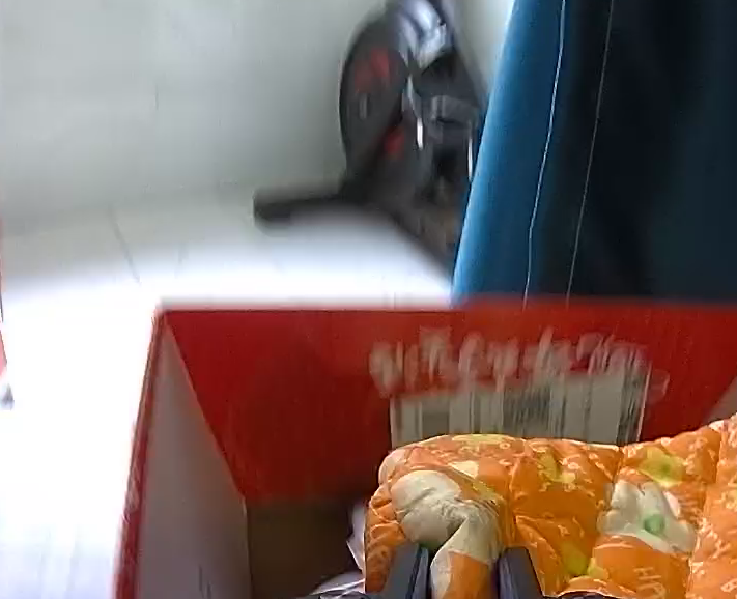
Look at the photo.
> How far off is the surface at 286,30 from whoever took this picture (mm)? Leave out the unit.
1935
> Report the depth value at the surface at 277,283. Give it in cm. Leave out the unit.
166
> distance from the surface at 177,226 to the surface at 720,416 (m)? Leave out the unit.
1.67
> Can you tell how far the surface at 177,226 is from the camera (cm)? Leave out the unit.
189
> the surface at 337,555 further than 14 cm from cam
yes
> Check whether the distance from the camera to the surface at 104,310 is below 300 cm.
yes
